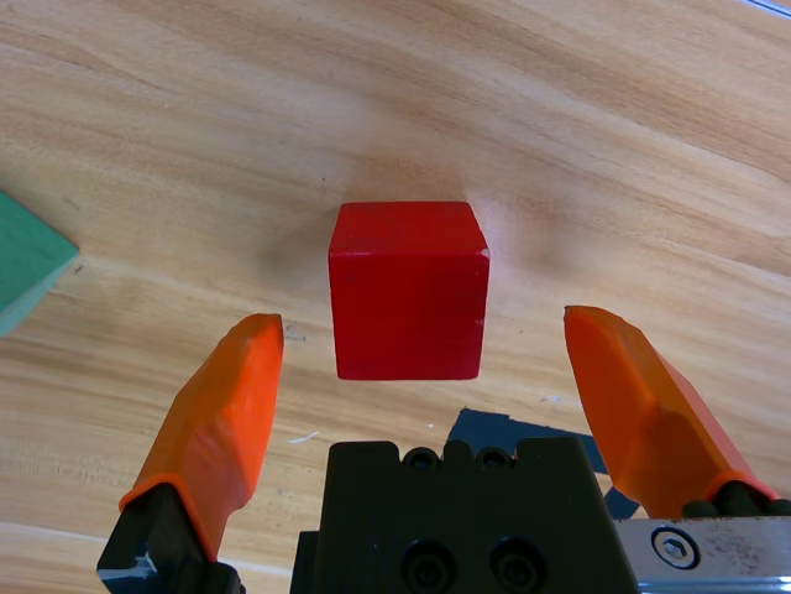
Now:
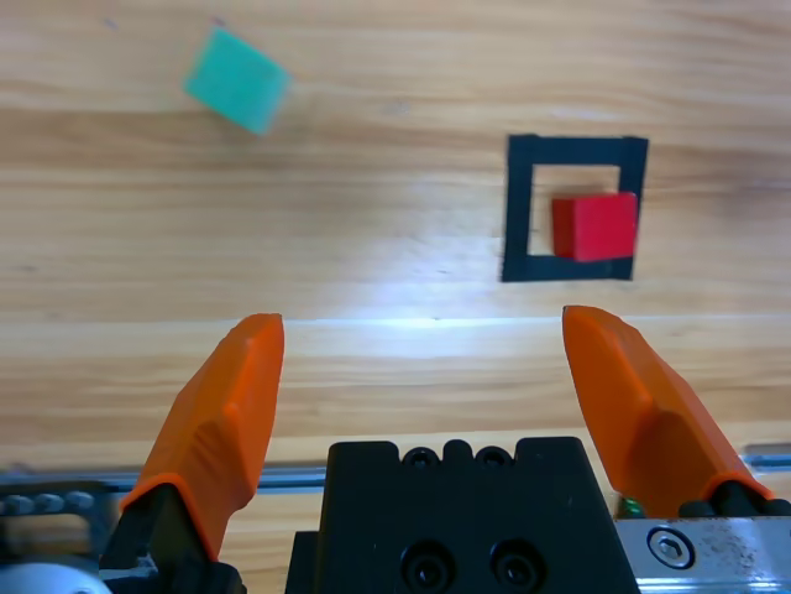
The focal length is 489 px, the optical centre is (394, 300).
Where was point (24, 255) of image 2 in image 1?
out of view
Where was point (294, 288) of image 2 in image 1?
[88, 506]
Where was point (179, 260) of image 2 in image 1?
out of view
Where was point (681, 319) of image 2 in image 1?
out of view
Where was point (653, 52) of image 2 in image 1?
[754, 355]
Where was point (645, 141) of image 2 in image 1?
hidden
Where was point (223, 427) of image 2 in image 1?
on the gripper
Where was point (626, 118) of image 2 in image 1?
hidden
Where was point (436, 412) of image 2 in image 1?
out of view
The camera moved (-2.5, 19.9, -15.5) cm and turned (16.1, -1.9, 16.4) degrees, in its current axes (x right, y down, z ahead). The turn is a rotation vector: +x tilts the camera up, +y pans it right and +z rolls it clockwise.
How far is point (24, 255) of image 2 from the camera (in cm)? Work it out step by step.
Same point in image 1: out of view, so can't triangulate
Depth ≈ 32.4 cm
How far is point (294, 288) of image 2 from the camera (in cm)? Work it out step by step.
Same point in image 1: (88, 506)
Lens distortion: small
With the camera's turn undone = (88, 506) rotated by (-16.1, 1.9, -16.4) degrees = (153, 786)
Parallax in y = 786 - 288 = 498 px
Pixels from centre = 786 - 300 = 486 px
Depth = (focal length · move down - pixels from centre · move ahead) / parallax = (489 · 19.9 - 486 · (-15.5)) / 498 = (9731.1 - (-7533)) / 498 = 17264.1 / 498 = 34.7 cm
